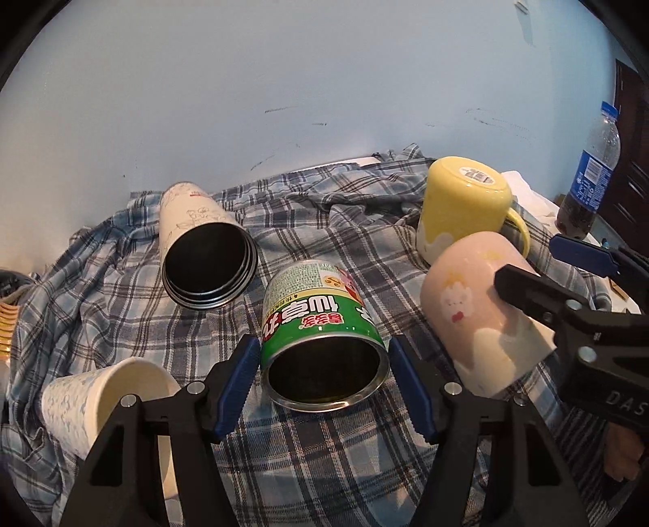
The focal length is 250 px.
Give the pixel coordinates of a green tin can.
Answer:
(321,341)

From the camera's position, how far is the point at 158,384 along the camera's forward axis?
12.3 cm

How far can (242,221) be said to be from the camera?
0.904ft

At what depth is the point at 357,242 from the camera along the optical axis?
23.6 centimetres

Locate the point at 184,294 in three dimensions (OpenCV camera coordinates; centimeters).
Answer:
(-12.0, 1.8, 18.9)

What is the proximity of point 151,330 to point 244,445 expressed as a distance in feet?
0.46

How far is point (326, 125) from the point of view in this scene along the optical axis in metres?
0.35

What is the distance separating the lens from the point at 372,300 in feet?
0.67

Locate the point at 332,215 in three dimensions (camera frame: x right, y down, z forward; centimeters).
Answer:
(0.9, -6.1, 25.9)

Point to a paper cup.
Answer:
[106, 401]

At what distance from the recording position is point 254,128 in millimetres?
317

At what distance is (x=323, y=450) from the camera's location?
0.416ft

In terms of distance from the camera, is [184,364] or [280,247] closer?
[184,364]

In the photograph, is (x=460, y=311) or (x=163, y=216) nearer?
(x=460, y=311)

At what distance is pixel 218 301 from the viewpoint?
0.21 meters

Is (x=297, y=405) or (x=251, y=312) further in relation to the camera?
(x=251, y=312)

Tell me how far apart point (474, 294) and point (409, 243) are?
0.424 ft

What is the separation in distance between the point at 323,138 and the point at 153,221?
0.976 ft

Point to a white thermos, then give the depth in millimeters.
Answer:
[199, 247], 208 millimeters

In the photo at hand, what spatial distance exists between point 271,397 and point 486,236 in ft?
0.51
